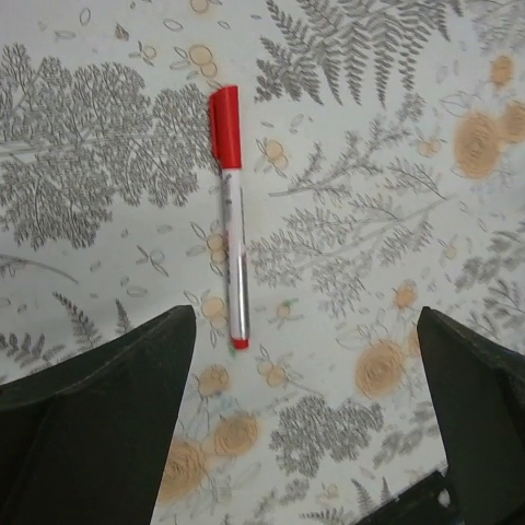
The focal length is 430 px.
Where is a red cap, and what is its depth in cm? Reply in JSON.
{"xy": [225, 139], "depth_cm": 21.9}
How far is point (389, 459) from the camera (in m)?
0.318
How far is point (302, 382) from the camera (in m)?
0.274
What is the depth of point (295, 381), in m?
0.272
